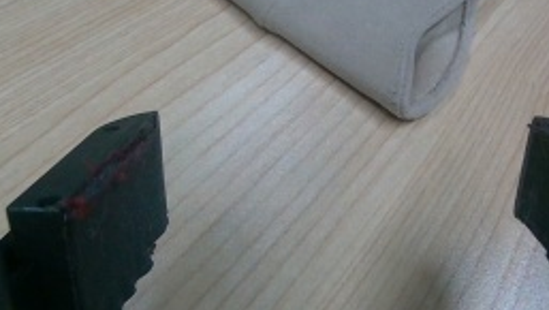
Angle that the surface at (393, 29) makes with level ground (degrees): 5
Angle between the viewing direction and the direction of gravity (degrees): 32
